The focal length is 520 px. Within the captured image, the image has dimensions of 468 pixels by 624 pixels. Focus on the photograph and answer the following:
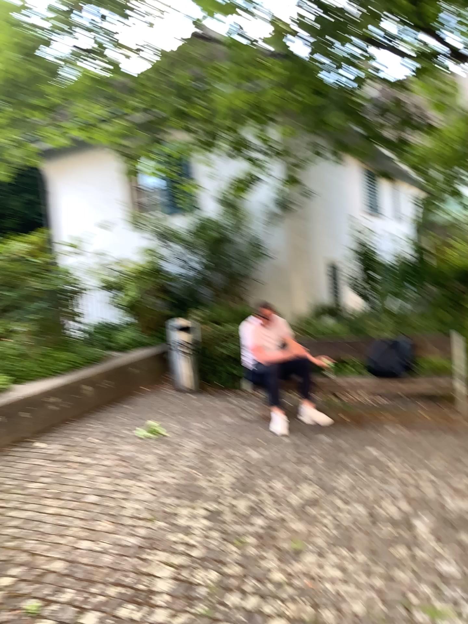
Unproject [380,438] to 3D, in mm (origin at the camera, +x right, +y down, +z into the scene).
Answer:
(1077, 976, 3787)

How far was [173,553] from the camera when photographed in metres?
2.49

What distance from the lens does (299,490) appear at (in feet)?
10.0

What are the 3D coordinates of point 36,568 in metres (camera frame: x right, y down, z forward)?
(-0.93, 1.25, 2.46)

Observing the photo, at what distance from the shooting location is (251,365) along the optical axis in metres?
4.73

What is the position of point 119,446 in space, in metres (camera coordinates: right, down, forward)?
(-0.90, 1.11, 4.09)

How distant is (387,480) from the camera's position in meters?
3.10

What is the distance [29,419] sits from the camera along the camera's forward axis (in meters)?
4.75

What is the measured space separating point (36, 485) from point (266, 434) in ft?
5.63

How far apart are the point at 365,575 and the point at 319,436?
1773 millimetres

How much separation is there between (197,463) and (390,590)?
5.83ft

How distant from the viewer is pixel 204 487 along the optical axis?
10.5ft

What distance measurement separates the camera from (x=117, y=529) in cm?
277

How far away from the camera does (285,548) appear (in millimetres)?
2443

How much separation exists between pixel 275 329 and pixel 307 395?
0.68m

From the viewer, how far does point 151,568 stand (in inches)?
93.7
